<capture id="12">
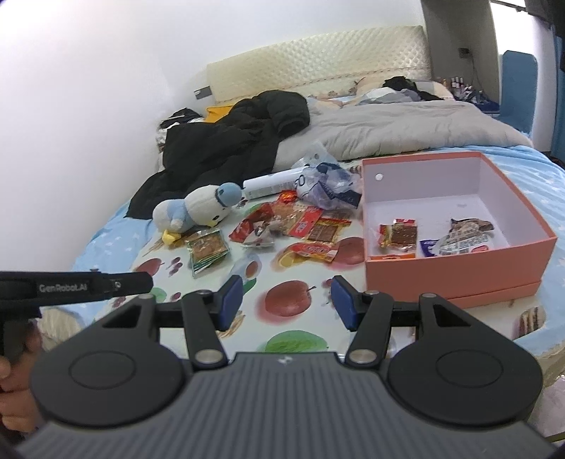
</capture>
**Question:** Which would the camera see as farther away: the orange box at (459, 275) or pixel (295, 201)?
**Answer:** pixel (295, 201)

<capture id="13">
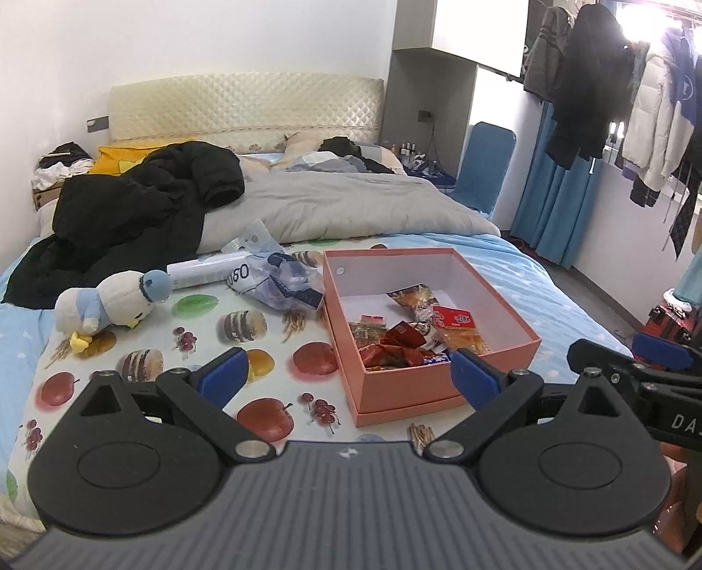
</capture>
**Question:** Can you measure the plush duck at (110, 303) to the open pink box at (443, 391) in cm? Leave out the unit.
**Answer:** 59.7

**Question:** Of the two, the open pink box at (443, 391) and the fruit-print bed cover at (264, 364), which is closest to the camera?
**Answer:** open pink box

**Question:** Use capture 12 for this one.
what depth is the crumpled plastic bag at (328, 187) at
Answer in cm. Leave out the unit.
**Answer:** 59.7

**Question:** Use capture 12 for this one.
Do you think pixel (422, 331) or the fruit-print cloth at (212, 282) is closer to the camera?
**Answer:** pixel (422, 331)

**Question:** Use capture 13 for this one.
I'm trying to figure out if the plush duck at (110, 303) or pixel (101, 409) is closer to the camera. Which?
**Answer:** pixel (101, 409)

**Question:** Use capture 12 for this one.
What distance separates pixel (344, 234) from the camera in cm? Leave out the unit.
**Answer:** 55.4

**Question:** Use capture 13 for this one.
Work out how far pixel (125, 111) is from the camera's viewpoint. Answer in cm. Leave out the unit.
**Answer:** 146.7

